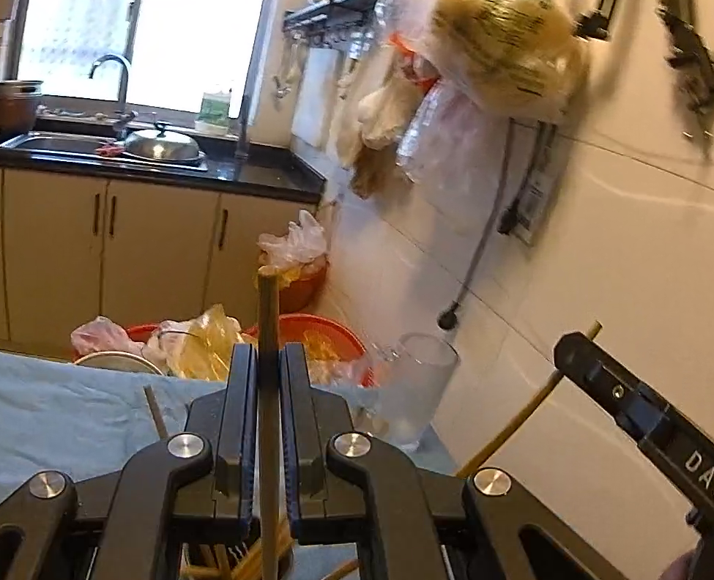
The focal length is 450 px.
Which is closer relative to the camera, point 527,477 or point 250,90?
point 527,477

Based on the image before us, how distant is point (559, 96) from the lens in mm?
523

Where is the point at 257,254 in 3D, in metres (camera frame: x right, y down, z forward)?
(-0.337, -0.120, 1.503)

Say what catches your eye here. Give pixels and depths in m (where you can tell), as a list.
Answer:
- single wooden chopstick [265,453]
- sink [97,143]: 1.371 m
- bright window [156,1]

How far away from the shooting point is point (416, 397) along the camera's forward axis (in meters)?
0.552

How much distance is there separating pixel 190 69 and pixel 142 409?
1.688 m

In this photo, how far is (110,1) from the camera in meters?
1.443

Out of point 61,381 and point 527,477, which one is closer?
point 61,381

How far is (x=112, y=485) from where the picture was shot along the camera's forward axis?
6.7 cm

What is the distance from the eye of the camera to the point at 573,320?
57.7cm

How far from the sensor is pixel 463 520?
0.073 m

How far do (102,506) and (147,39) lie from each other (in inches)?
80.11

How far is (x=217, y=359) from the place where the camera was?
0.813 meters

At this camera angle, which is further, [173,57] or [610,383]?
[173,57]

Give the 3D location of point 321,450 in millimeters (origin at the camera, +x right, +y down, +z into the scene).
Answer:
(-6, 32, 85)

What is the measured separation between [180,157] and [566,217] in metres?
1.297

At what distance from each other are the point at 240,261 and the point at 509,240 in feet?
3.345

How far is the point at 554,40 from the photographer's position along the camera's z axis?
0.482 m
